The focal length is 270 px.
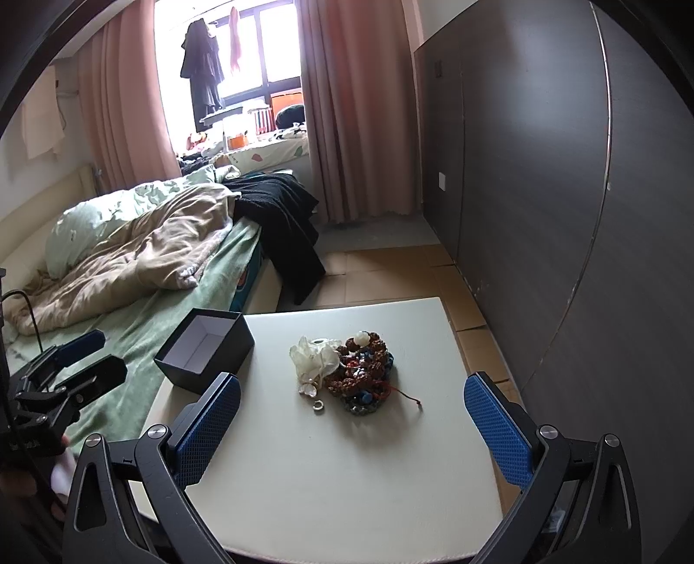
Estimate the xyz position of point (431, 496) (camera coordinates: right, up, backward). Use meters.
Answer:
(0.077, -0.189, -0.196)

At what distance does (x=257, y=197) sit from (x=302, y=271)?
0.390 m

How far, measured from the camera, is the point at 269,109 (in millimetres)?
1911

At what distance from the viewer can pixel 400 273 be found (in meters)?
1.283

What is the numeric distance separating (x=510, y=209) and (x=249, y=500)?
90.2 cm

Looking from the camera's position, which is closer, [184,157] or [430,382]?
[430,382]

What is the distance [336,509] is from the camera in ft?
0.649

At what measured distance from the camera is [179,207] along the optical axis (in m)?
0.757

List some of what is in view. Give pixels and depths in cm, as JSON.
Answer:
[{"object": "open box", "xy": [204, 352], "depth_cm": 38.1}, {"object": "small white table", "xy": [390, 469], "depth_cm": 22.7}]

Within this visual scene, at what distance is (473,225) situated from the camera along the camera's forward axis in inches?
39.03

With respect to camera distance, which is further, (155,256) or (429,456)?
(155,256)

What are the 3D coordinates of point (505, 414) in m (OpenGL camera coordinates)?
(0.051, -0.039, -0.073)

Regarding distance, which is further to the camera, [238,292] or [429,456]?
[238,292]

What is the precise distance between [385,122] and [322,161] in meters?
0.454

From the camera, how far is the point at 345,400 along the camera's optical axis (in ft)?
0.955

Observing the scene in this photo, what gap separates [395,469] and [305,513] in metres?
0.101

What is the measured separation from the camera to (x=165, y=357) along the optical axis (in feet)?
1.045

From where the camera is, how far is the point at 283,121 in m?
1.572
